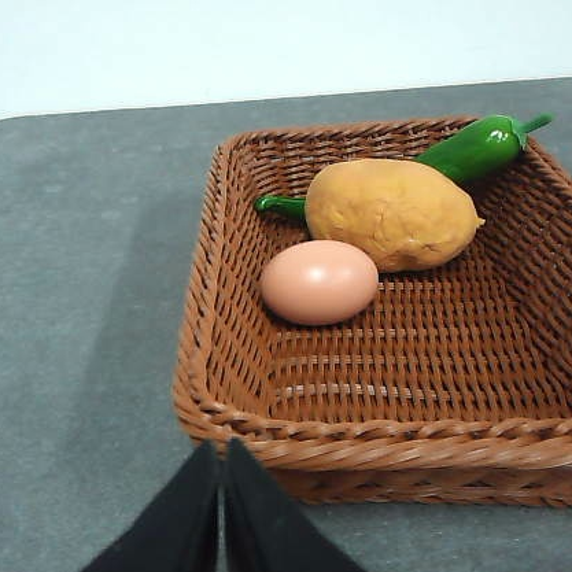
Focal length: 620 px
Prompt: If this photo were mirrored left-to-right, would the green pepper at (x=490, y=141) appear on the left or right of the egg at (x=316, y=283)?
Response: left

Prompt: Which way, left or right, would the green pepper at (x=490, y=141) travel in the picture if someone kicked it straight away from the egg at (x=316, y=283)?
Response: right

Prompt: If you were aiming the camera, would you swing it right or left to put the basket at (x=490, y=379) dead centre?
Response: right

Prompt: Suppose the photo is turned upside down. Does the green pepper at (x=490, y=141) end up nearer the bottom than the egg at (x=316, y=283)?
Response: yes

